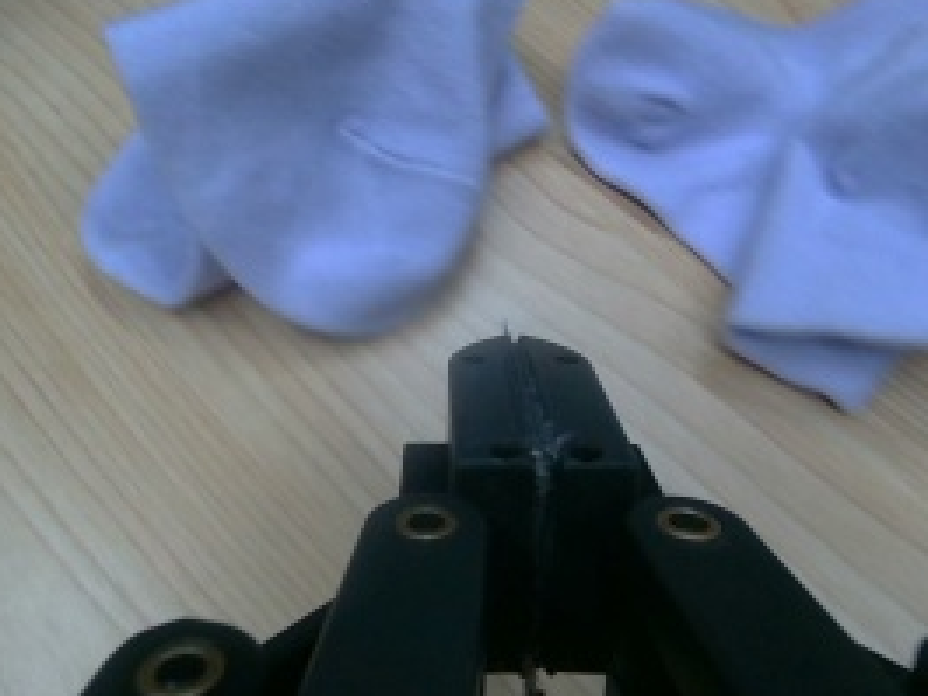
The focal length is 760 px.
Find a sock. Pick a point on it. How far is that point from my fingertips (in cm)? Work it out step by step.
Where the fingertips would meet: pixel (496, 414), depth: about 11.2 cm
Sock: pixel (330, 96), depth: about 13.9 cm
Forward = object depth - fingertip depth = 13.9 - 11.2 = 2.7 cm
Right of the fingertips: about -2.8 cm
Down from the fingertips: about -5.7 cm
Distance = sqrt(forward^2 + right^2 + down^2) = sqrt(2.7^2 + (-2.8)^2 + (-5.7)^2) = 6.9 cm
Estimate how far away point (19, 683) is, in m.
0.121
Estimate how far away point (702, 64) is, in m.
0.161
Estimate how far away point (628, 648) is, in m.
0.074
